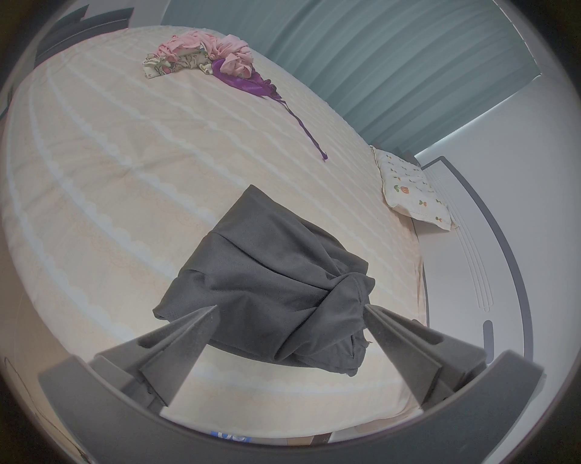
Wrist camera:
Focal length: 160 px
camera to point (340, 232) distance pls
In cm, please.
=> The camera is 32.9 cm from point (340, 232).
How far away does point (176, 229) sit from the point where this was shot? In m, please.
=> Estimated at 0.151 m.
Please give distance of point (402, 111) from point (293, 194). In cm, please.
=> Straight line: 151.8 cm.
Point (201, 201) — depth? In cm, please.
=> Close to 18.0 cm.
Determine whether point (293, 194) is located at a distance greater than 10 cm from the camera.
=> yes
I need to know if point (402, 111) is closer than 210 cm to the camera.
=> yes
